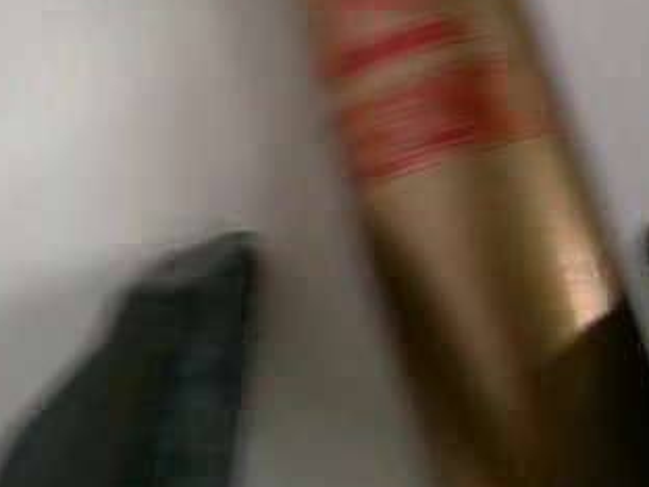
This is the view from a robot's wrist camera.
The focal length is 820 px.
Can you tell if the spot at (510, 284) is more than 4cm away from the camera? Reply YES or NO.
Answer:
YES
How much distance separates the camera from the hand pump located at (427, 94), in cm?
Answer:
approximately 8.8cm
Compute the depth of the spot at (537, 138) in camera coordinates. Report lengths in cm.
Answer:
approximately 8.9cm
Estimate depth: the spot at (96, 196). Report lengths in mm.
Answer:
approximately 94mm
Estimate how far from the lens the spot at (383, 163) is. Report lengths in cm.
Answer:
approximately 8.7cm
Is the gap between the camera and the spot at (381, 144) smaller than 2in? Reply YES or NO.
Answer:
NO
